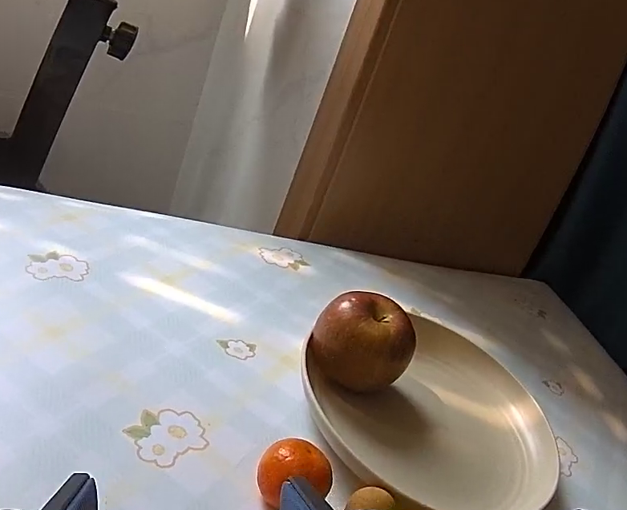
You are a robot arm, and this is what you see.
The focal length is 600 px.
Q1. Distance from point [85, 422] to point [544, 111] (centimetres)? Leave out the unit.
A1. 56.5

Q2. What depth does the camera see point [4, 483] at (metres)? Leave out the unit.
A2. 0.238

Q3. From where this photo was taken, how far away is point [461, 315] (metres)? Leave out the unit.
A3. 0.566

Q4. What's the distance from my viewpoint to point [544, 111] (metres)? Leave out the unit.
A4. 0.625

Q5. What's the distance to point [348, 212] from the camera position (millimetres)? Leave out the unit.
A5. 618

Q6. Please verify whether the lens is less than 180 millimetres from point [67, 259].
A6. No

